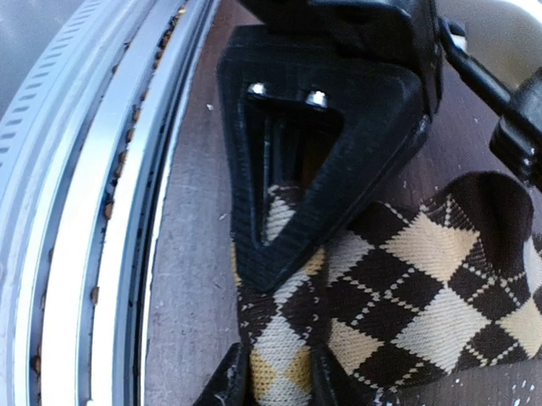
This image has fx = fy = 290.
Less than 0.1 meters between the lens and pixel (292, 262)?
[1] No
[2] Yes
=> [2]
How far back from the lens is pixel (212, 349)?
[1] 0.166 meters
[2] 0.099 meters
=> [2]
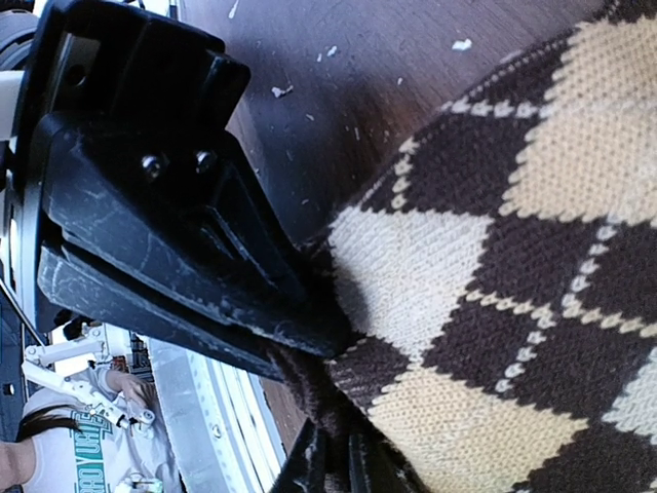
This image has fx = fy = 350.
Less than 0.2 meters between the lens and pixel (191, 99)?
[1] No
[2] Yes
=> [2]
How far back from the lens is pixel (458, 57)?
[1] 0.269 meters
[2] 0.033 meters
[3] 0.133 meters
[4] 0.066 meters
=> [4]
